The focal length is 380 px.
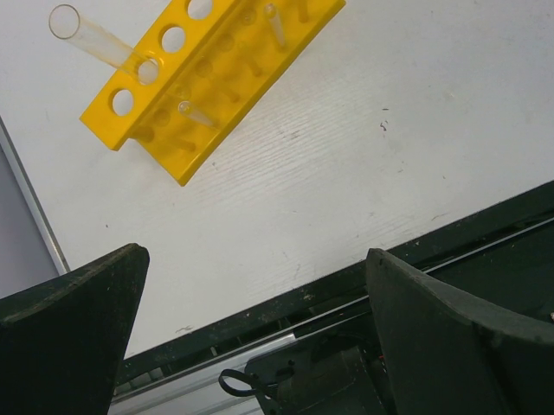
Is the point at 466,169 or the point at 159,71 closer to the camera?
the point at 159,71

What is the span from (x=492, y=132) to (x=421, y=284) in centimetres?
30.1

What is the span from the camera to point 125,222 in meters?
0.397

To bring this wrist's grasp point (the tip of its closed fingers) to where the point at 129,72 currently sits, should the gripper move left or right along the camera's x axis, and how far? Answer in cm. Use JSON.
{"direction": "left", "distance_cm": 9.8}

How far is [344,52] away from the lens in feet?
1.166

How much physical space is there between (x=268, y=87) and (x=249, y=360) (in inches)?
10.91

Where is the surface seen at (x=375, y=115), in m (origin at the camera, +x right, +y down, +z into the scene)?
(0.092, -0.087, 0.355)

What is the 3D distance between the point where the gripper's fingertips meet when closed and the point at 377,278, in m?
0.048

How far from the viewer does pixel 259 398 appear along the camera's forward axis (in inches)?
14.99

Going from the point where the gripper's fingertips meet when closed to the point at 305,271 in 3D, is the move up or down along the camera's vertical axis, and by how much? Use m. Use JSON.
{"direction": "down", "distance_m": 0.045}

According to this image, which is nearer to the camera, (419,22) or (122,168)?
(419,22)

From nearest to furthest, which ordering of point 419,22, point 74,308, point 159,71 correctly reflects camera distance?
1. point 74,308
2. point 159,71
3. point 419,22

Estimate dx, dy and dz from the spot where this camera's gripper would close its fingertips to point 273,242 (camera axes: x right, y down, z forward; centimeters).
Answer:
(0.6, 1.6, 22.7)

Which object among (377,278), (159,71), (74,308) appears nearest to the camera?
(74,308)

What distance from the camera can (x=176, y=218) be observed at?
38.9cm

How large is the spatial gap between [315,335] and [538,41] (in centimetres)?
33.4

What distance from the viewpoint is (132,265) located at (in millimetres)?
132

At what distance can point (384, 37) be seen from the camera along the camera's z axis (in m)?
0.350

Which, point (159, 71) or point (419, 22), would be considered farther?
point (419, 22)

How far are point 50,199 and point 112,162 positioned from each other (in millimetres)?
87

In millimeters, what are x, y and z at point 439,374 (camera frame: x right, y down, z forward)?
(37, 38, 85)

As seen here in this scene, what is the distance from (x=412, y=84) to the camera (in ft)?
1.145

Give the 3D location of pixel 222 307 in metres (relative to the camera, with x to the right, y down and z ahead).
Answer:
(-0.058, 0.104, 0.387)

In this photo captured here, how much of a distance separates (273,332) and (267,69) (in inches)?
10.43

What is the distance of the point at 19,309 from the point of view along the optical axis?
0.080 metres

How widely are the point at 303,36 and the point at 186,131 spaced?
0.142 metres

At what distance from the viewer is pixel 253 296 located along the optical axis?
38.2 centimetres
